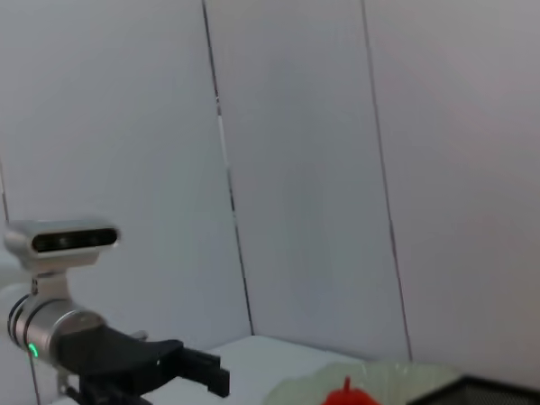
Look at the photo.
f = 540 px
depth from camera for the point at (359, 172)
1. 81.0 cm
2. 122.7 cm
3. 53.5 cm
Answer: 1
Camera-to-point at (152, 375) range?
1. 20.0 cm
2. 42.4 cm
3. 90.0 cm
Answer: 2
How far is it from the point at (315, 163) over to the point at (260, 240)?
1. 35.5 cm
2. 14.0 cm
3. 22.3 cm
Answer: 3
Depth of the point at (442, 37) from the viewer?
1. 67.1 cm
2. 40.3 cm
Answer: 1
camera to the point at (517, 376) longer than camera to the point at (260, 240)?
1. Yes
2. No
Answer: 2
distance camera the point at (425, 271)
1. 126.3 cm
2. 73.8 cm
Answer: 2
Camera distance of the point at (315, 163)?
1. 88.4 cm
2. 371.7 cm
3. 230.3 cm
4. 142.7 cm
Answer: 1
